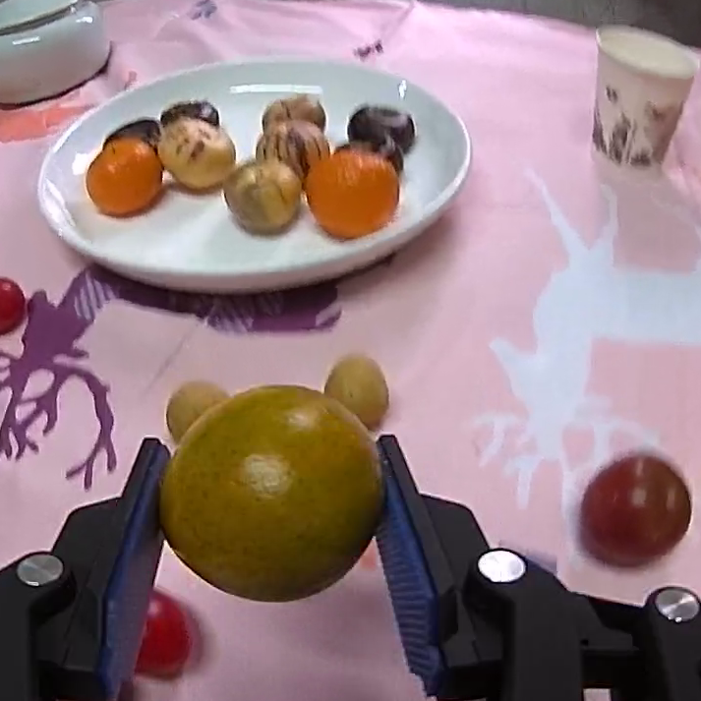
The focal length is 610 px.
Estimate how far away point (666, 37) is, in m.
0.821
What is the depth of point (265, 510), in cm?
9.1
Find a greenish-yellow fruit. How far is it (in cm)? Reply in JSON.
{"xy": [272, 491], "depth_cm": 9.2}
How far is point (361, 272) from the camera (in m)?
0.299
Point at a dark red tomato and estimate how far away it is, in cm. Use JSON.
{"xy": [638, 499], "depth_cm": 16.3}
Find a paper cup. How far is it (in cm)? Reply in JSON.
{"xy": [644, 74], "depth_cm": 28.9}
